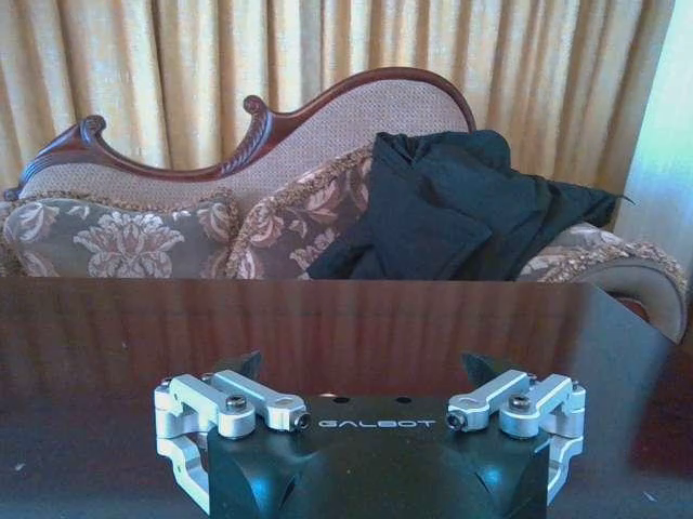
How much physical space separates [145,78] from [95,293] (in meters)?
1.782

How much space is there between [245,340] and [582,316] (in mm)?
294

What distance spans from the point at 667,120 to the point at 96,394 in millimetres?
1965

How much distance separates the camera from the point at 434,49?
1.905 metres

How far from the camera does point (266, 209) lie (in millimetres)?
1297

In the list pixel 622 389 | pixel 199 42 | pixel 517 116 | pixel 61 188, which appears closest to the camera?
pixel 622 389

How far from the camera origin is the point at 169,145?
1.954 metres

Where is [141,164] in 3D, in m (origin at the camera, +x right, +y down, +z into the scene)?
(-0.724, -0.349, 1.507)

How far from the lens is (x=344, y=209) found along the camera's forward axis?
1.293 m

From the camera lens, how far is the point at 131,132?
1.943 metres

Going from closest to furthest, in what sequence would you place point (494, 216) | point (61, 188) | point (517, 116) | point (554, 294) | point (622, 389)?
1. point (622, 389)
2. point (554, 294)
3. point (494, 216)
4. point (61, 188)
5. point (517, 116)

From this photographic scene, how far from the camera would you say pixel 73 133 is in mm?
1437

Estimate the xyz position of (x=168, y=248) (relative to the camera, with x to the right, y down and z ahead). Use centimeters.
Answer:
(-54.6, -4.3, 131.6)

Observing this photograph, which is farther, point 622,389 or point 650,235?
point 650,235

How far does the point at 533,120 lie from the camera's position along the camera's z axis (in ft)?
6.731

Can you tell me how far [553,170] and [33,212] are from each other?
2160mm

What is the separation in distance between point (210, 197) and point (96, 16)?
1.082 m

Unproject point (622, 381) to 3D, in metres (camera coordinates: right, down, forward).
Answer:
(0.194, 0.083, 0.292)

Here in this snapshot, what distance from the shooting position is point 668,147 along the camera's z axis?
5.040ft

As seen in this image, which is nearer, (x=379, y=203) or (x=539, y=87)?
(x=379, y=203)

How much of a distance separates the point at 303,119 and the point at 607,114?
1.537 meters

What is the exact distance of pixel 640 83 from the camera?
1.998 meters

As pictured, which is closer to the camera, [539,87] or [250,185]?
[250,185]
